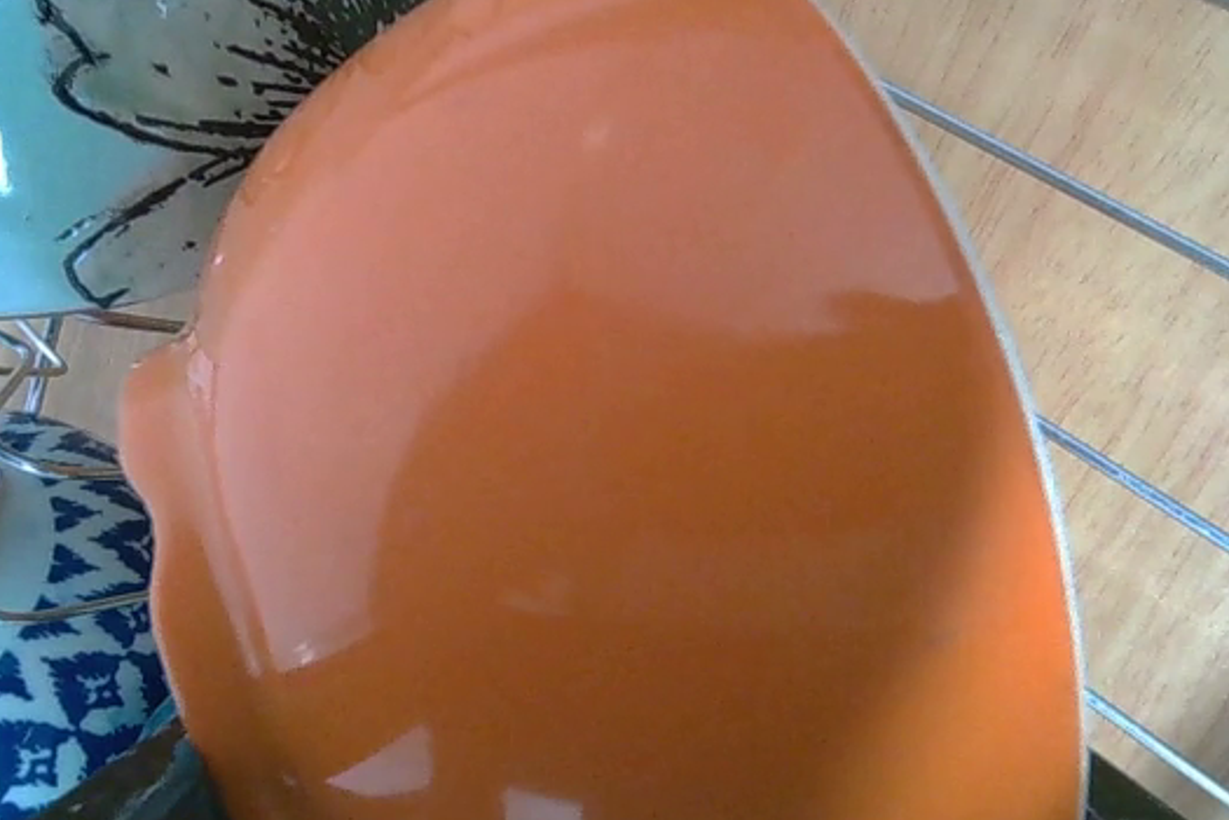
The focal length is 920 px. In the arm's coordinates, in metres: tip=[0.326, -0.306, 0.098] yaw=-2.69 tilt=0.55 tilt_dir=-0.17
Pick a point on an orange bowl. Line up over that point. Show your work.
Orange bowl: pixel (621, 429)
Where the gripper would land: (619, 723)
Gap right in the picture ≈ 0.013 m
Gap up in the picture ≈ 0.036 m
Picture right, in the arm's axes = (cos(yaw), sin(yaw)) = (cos(-2.69), sin(-2.69)) = (-0.900, -0.436)
Picture up, in the arm's axes = (-sin(yaw), cos(yaw)) = (0.436, -0.900)
Move = gap right · picture right + gap up · picture up = 0.013 · (-0.900, -0.436) + 0.036 · (0.436, -0.900) = (0.004, -0.038) m
New position = tip + move = (0.326, -0.306) + (0.004, -0.038) = (0.330, -0.344) m
Length of the move = √(0.004² + (-0.038)²) = 0.038 m
Lined up before moving (within 0.02 m)? 0.038 ≥ 0.02, so no
